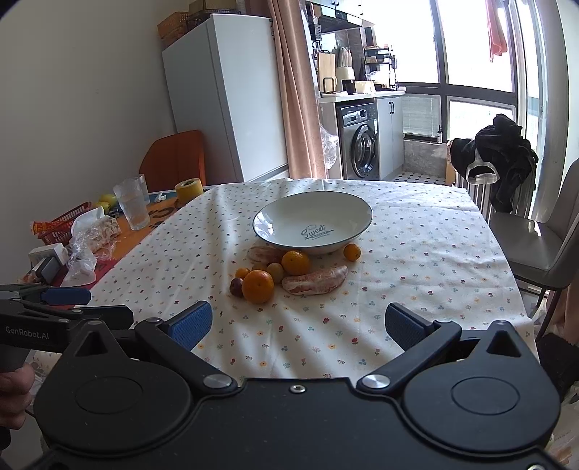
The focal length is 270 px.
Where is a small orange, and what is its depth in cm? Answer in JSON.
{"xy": [258, 283], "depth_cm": 33.3}
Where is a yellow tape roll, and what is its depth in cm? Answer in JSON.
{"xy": [187, 189], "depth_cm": 70.7}
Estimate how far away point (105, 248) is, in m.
0.537
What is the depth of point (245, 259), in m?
0.434
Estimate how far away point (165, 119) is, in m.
1.334
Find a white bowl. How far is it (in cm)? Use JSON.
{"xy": [316, 222], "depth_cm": 49.6}
